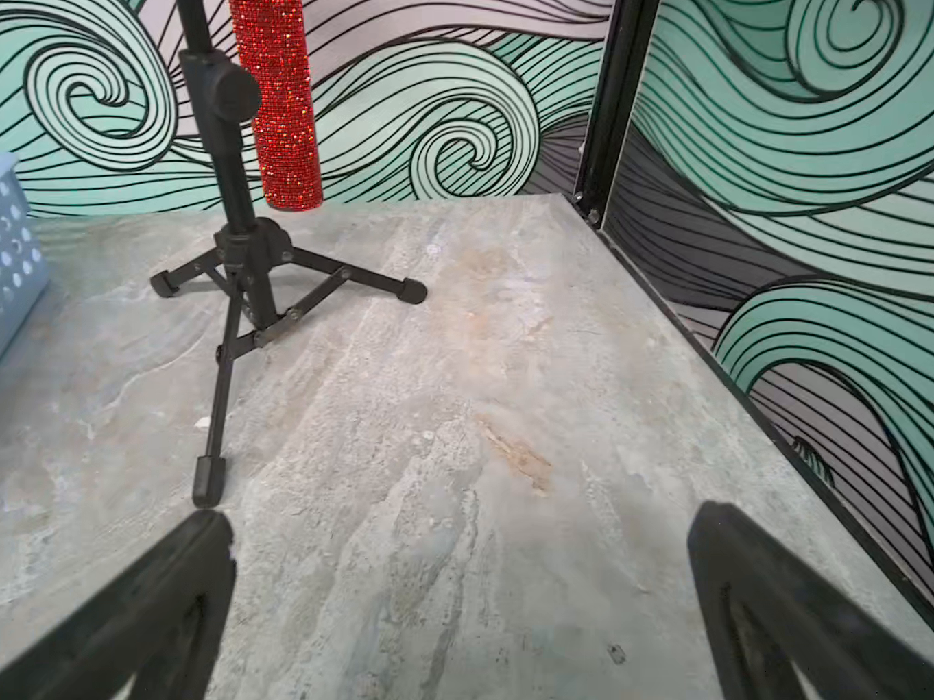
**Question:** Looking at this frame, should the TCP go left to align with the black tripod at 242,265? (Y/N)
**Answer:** Y

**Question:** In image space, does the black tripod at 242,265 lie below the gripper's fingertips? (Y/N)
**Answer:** N

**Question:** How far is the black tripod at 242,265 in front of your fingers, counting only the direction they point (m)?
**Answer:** 0.206 meters

